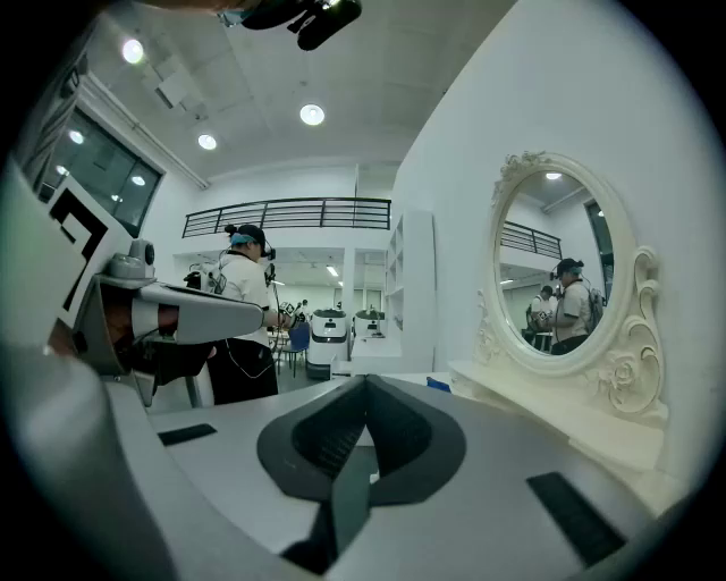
[request] Tell which is farther away: pixel <471, 385> or pixel <352, 262>. Tell me briefly.
[reply] I'd go with pixel <352, 262>.
[request] Tell which is farther away: pixel <228, 186> or pixel <380, 337>. Tell me briefly.
[reply] I'd go with pixel <228, 186>.
[request] Tell which is farther away: pixel <301, 246> or pixel <363, 415>. Tell me briefly.
[reply] I'd go with pixel <301, 246>.
[request] How far off is pixel <345, 132> from whoever took this picture? In m, please. Tell me briefly.
[reply] The depth is 3.2m.
[request] What is the direct line distance between pixel <228, 186> and pixel <345, 132>? In m, please. Tell me briefly.
[reply] Straight line: 3.6m.
[request] How far apart, point to point, are pixel <352, 262> and pixel <301, 246>? In m, please. Tell me briefly.
[reply] Estimated: 1.2m.
